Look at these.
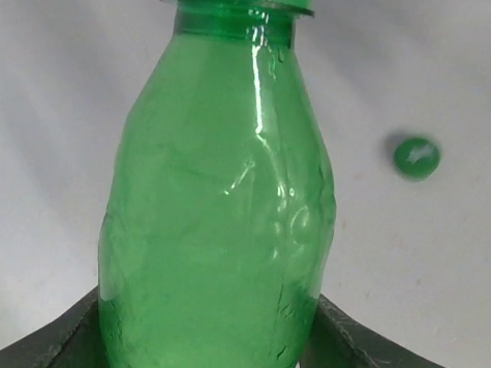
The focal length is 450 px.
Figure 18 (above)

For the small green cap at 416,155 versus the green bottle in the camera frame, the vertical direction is up.
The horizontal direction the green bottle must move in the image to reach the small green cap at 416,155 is right.
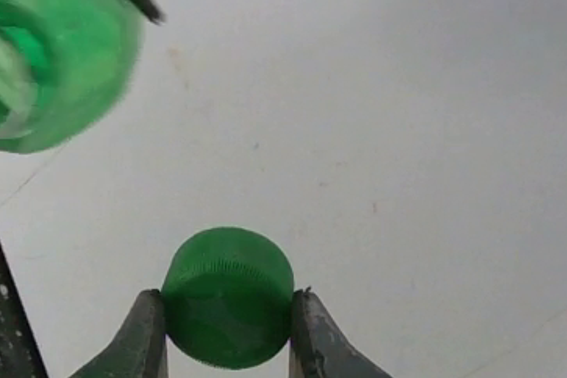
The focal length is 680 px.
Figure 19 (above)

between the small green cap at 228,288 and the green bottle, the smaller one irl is the small green cap.
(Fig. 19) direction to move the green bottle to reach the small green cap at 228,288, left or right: right
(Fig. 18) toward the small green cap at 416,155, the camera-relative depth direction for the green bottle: farther
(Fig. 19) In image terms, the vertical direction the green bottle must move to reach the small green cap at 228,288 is down.
